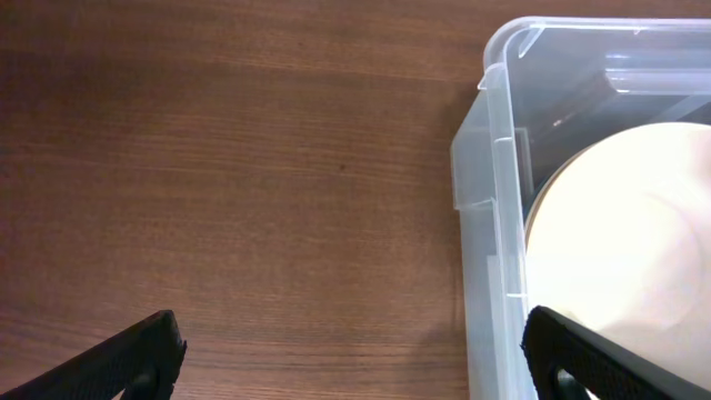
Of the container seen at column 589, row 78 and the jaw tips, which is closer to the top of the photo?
The container seen at column 589, row 78 is closer to the top edge than the jaw tips.

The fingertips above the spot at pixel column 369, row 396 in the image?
Yes.

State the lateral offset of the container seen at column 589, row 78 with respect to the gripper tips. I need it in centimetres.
16.4 centimetres to the right, roughly.

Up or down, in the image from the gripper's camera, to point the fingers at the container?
The answer is up.

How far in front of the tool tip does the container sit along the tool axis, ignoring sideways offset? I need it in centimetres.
Close to 19.3 centimetres.

